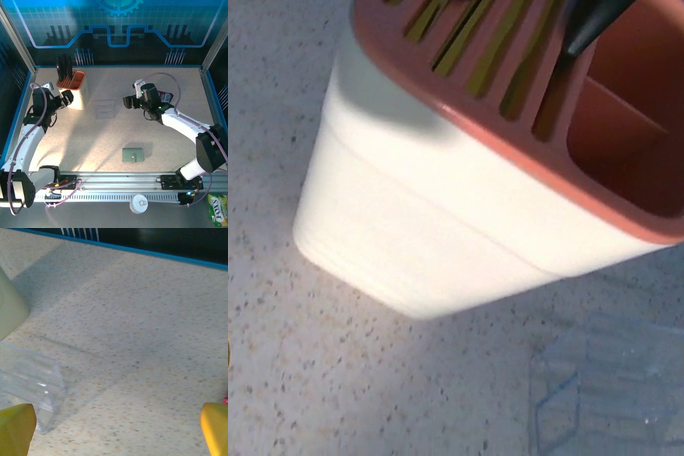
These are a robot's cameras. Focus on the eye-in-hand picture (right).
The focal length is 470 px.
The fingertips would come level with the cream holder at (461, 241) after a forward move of 3 inches.
